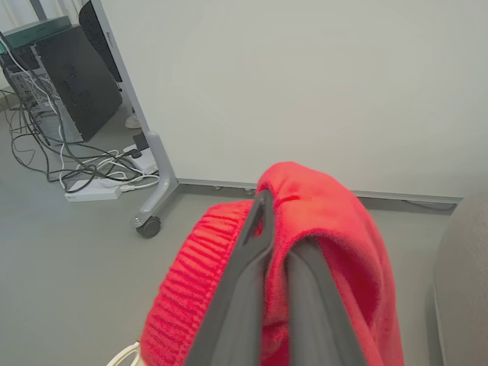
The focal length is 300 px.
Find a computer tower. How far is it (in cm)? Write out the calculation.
Pixel: (62, 58)
Opposite edges: (36, 41), (95, 131)
Apparent size = √((95 - 36)² + (131 - 41)²) = 108 px
Physical size ≈ 47.0 cm
Depth = focal length × physical size / apparent size = 300 × 47.0 / 108 = 130.6 cm
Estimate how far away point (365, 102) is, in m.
0.651
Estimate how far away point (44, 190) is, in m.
1.123
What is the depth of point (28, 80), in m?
1.236
